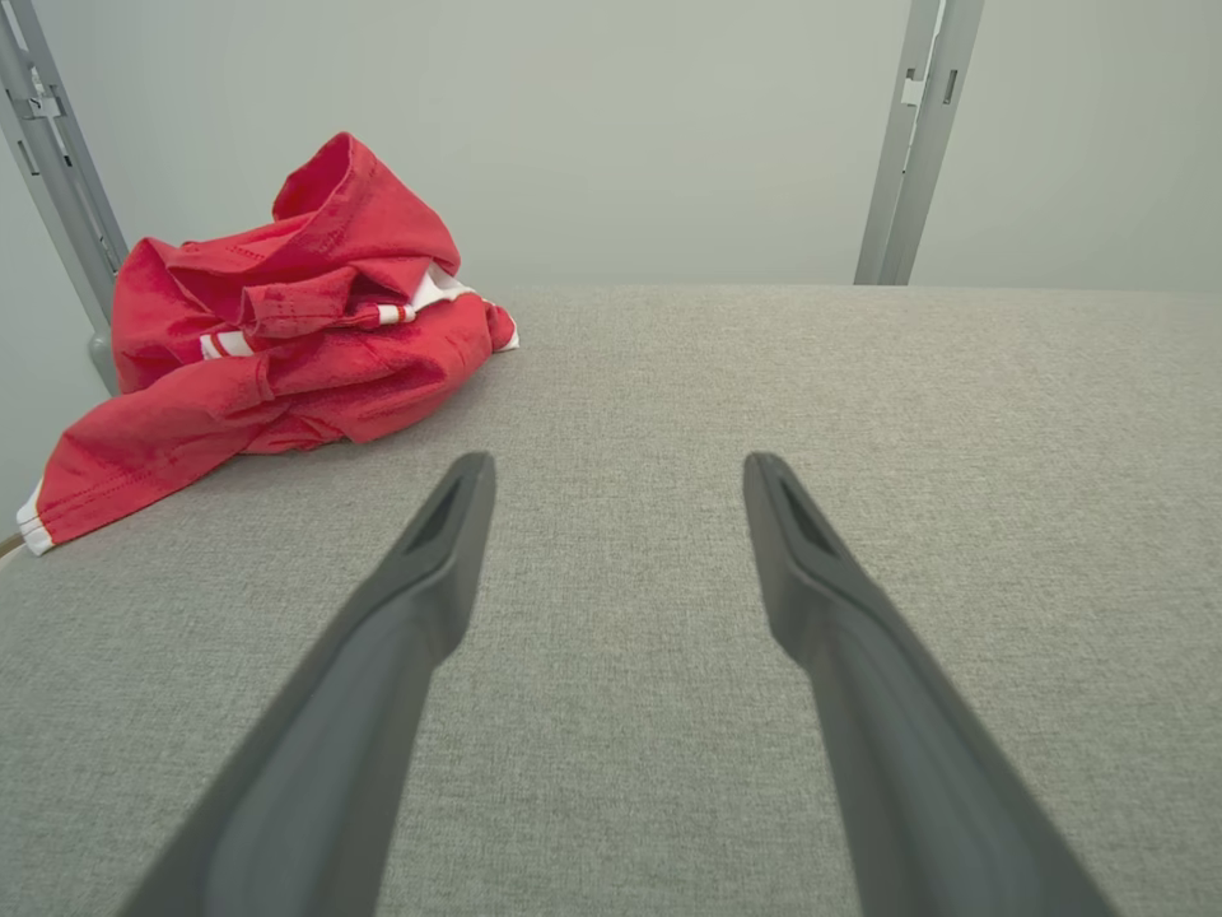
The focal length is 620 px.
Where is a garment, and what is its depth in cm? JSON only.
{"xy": [287, 344], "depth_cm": 27.7}
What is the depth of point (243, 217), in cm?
79.0
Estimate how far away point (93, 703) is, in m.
0.222
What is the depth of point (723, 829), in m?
0.189
